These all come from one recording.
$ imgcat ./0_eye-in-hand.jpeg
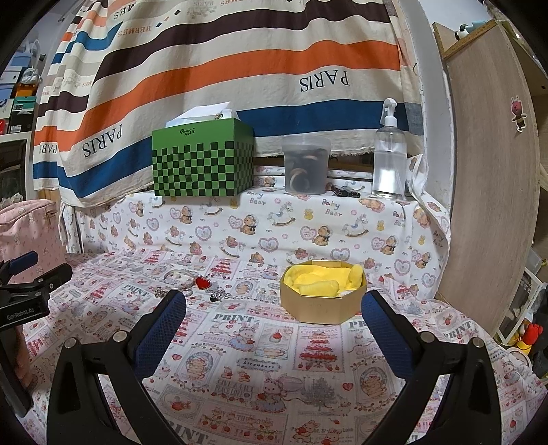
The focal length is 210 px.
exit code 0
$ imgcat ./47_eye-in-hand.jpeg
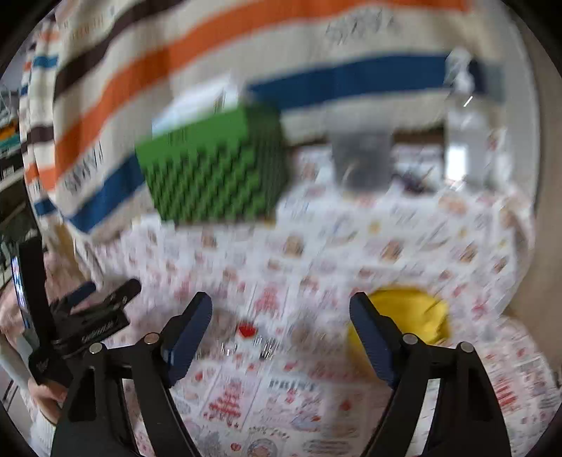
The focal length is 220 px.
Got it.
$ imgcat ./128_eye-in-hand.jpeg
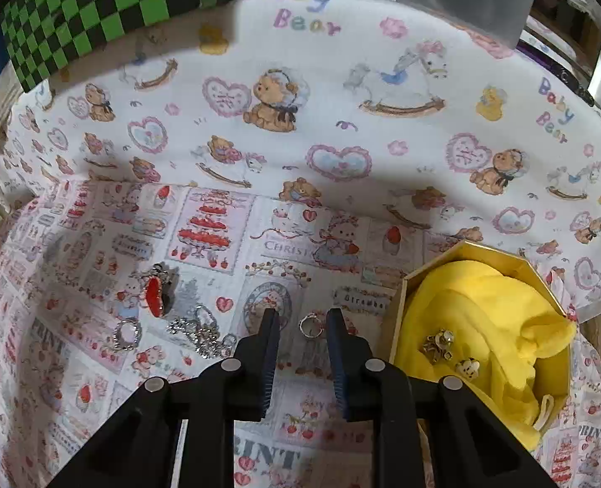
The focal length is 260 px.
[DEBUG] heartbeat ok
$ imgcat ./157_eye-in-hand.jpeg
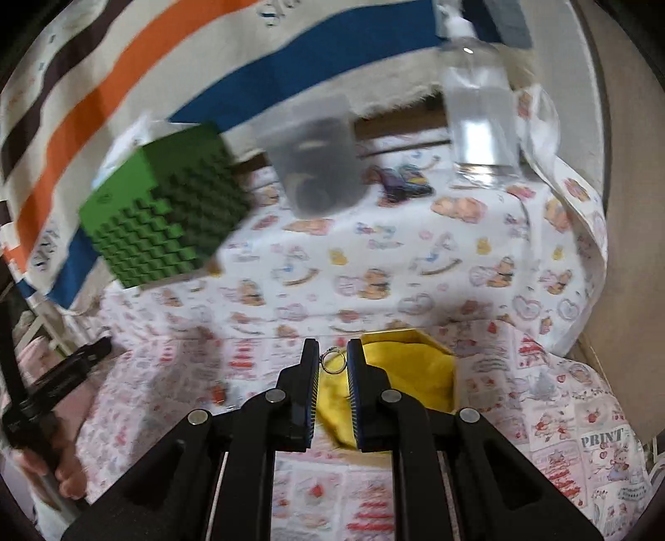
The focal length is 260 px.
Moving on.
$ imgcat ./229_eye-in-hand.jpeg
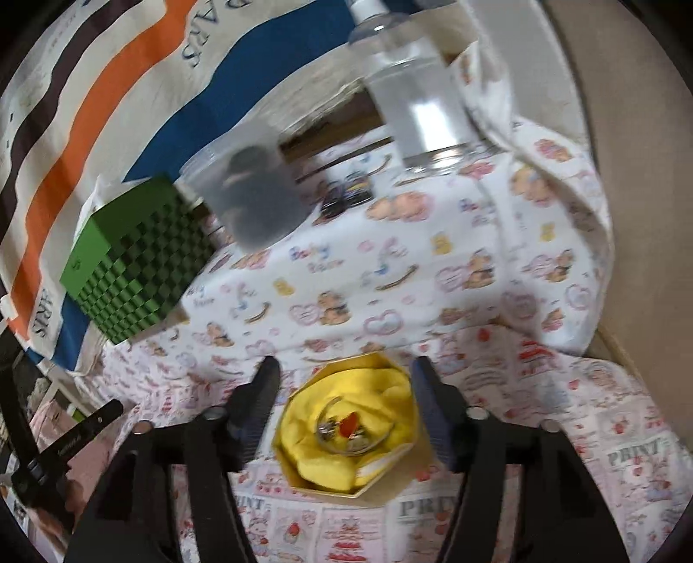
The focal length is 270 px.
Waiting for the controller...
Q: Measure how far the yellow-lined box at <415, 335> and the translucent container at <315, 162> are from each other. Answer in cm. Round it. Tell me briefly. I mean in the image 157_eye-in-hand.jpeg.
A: Around 18 centimeters.
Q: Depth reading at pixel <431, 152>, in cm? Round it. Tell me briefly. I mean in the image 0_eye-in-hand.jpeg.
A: The camera is 36 centimeters from pixel <431, 152>.
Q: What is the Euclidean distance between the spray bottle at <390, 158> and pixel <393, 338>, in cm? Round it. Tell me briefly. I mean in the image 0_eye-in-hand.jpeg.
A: About 39 centimeters, straight-line.
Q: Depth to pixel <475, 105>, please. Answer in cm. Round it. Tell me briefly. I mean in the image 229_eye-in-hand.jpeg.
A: It's roughly 16 centimeters from the lens.
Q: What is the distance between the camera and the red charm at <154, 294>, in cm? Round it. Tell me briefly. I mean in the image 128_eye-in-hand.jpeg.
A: The red charm at <154, 294> sits about 14 centimeters away.
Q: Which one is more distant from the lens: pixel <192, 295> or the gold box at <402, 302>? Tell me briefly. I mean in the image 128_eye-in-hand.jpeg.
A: Farther: pixel <192, 295>
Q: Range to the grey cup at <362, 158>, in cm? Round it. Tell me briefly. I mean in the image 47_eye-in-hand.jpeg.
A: I'd estimate 23 centimeters.
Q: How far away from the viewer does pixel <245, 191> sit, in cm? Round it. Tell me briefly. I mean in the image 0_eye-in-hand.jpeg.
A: 39 centimeters or so.
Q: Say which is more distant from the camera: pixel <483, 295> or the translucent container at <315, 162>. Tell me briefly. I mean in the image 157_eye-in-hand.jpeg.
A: Pixel <483, 295> is the farther one.
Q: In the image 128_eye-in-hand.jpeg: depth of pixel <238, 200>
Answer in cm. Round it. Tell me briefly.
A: The camera is 18 centimeters from pixel <238, 200>.
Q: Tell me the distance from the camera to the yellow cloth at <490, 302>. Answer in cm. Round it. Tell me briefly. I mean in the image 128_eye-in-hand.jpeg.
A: The depth is 12 centimeters.
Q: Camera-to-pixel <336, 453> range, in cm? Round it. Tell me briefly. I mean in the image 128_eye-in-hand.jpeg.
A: Depth: 10 centimeters.
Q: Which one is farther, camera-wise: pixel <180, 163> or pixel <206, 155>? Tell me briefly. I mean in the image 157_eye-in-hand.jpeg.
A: I think pixel <206, 155>.
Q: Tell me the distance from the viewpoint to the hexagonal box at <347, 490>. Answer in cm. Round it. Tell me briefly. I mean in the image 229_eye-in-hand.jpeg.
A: That's 13 centimeters.
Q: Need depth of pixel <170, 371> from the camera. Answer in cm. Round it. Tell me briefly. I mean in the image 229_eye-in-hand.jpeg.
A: About 33 centimeters.
